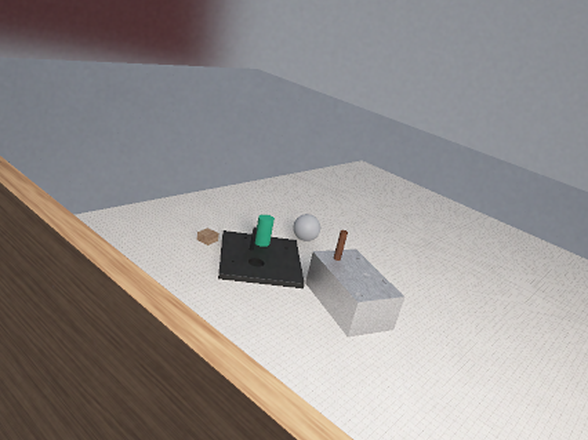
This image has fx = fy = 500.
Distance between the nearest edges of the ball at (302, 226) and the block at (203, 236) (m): 0.166
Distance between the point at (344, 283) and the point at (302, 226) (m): 0.262
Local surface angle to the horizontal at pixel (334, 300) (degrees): 90
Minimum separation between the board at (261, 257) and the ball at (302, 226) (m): 0.011
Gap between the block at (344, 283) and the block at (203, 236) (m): 0.211
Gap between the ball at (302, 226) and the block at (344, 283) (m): 0.134
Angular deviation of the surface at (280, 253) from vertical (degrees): 90
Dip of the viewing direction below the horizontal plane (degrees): 24
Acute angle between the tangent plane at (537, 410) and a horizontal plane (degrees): 0
